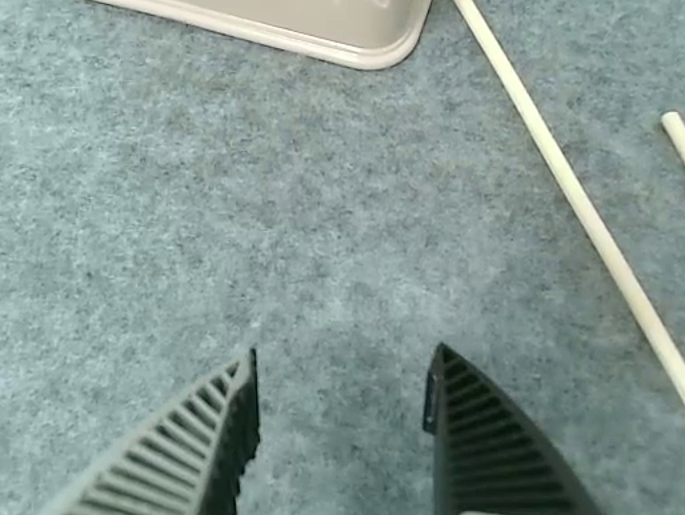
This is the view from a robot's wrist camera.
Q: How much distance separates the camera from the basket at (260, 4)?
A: 22.4 centimetres
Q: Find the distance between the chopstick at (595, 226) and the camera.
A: 20.3 centimetres
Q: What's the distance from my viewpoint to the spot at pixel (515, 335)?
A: 19.0 centimetres
